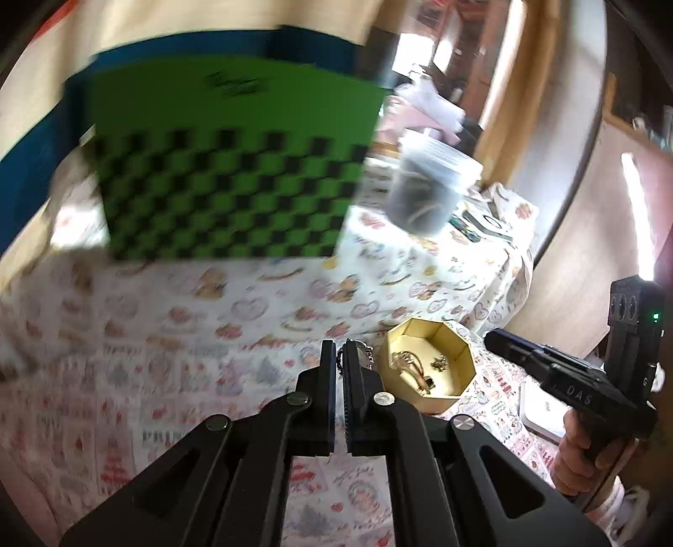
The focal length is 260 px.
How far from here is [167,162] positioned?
0.355 feet

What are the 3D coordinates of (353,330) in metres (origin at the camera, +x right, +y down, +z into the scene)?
(0.024, 0.062, 0.327)

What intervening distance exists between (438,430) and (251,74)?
16.7 centimetres

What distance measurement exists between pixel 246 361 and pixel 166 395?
0.322 ft

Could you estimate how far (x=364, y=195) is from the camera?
1.038 feet

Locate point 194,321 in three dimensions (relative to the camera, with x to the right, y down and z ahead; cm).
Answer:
(-13.8, 3.9, 22.6)

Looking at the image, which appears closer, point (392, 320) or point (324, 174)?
point (324, 174)

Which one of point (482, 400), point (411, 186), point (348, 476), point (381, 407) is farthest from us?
point (482, 400)

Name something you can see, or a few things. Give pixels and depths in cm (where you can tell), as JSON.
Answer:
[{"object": "thin chain", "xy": [338, 358]}, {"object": "box", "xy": [446, 334], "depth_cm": 33.0}]

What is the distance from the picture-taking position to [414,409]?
0.233 ft

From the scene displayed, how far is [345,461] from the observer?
0.668ft

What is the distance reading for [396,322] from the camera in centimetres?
35.3

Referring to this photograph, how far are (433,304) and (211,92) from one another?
0.362 m

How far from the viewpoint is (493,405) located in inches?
11.19

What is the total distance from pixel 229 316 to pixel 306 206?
141 mm

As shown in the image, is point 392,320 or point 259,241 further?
point 392,320

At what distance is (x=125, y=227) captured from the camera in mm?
122

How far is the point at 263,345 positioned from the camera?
0.284 metres
